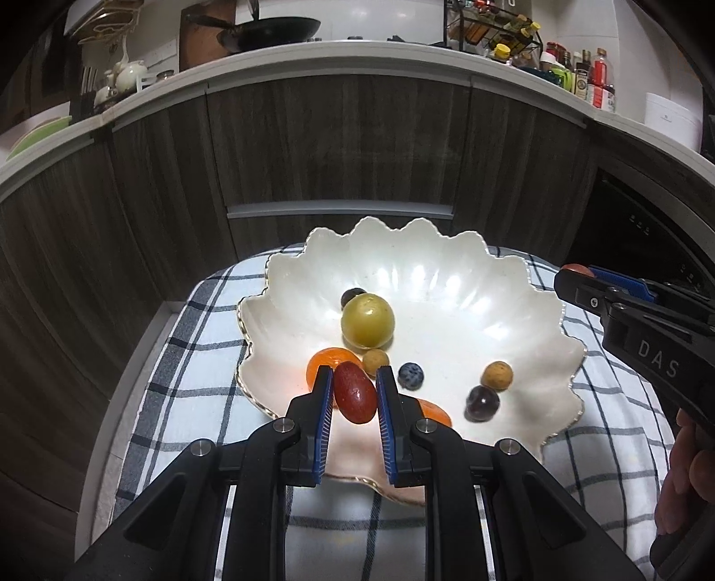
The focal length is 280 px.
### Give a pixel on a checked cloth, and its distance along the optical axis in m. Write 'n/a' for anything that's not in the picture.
(187, 357), 0.233 meters

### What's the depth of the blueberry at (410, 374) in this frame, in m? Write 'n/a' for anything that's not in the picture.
0.210 meters

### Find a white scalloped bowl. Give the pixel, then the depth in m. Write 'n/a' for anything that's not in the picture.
(447, 241), 0.297 meters

